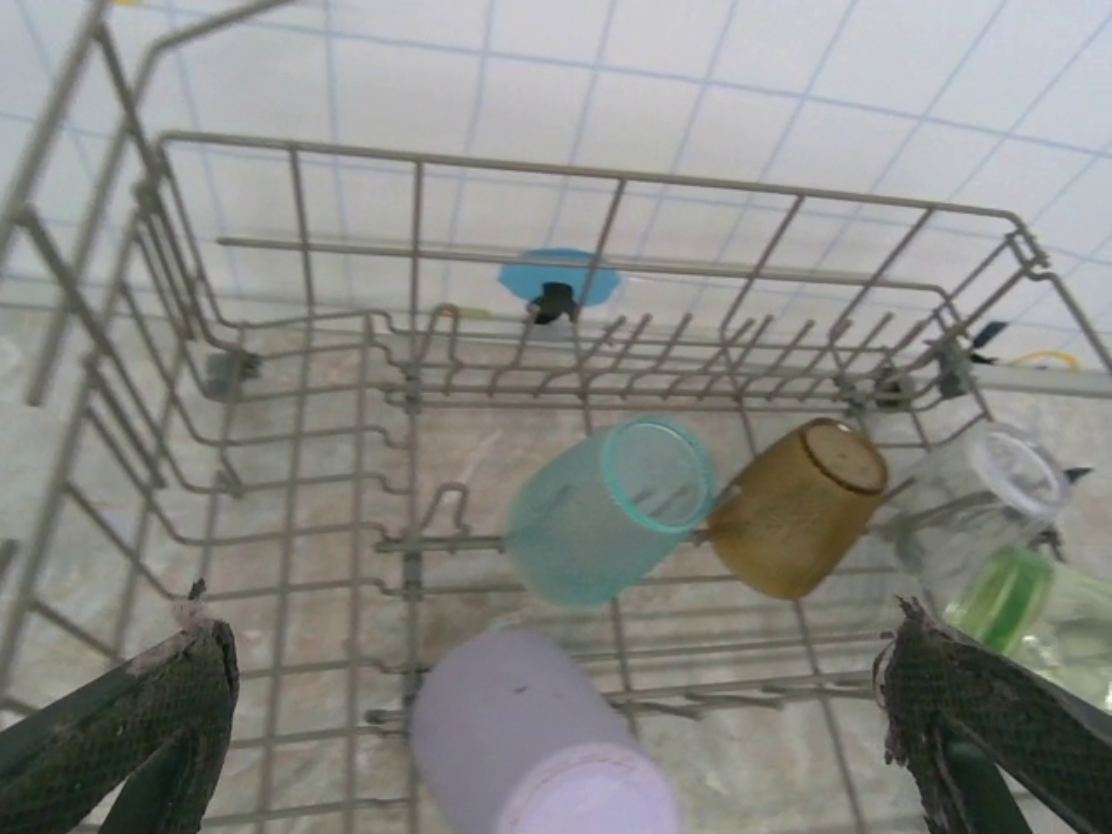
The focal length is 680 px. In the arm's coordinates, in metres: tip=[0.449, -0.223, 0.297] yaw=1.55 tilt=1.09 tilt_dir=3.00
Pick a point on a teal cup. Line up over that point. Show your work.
Teal cup: pixel (608, 513)
Spot straight below the gripper: (455, 786)
Error right in the image: about 0.055 m
Error up in the image: about 0.101 m
Image right, in the arm's axes = (cos(yaw), sin(yaw)) = (cos(1.55), sin(1.55)) = (0.021, 1.000)
Image up, in the arm's axes = (-sin(yaw), cos(yaw)) = (-1.000, 0.021)
Move = error right * image right + error up * image up = 0.055 * (0.021, 1.000) + 0.101 * (-1.000, 0.021) = (-0.100, 0.057) m
Goal = tip + move = (0.449, -0.223) + (-0.100, 0.057) = (0.349, -0.166) m
Length of the move = sqrt((-0.100)^2 + 0.057^2) = 0.115 m
Lined up before the move (within 0.02 m)? 0.115 >= 0.02, so no
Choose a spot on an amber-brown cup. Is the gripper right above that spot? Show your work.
Amber-brown cup: pixel (798, 506)
Spot straight below the gripper: (455, 786)
Error right in the image: about 0.158 m
Error up in the image: about 0.125 m
Image right, in the arm's axes = (cos(yaw), sin(yaw)) = (cos(1.55), sin(1.55)) = (0.021, 1.000)
Image up, in the arm's axes = (-sin(yaw), cos(yaw)) = (-1.000, 0.021)
Move = error right * image right + error up * image up = 0.158 * (0.021, 1.000) + 0.125 * (-1.000, 0.021) = (-0.122, 0.161) m
Goal = tip + move = (0.449, -0.223) + (-0.122, 0.161) = (0.327, -0.062) m
Length of the move = sqrt((-0.122)^2 + 0.161^2) = 0.202 m
Lined up (within 0.02 m)? 0.202 >= 0.02, so no
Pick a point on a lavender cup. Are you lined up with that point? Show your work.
Lavender cup: pixel (537, 749)
Spot straight below the gripper: (455, 786)
Error right in the image: about 0.022 m
Error up in the image: about 0.006 m
Image right, in the arm's axes = (cos(yaw), sin(yaw)) = (cos(1.55), sin(1.55)) = (0.021, 1.000)
Image up, in the arm's axes = (-sin(yaw), cos(yaw)) = (-1.000, 0.021)
Move = error right * image right + error up * image up = 0.022 * (0.021, 1.000) + 0.006 * (-1.000, 0.021) = (-0.006, 0.022) m
Goal = tip + move = (0.449, -0.223) + (-0.006, 0.022) = (0.443, -0.201) m
Length of the move = sqrt((-0.006)^2 + 0.022^2) = 0.023 m
Lined up (within 0.02 m)? 0.023 >= 0.02, so no
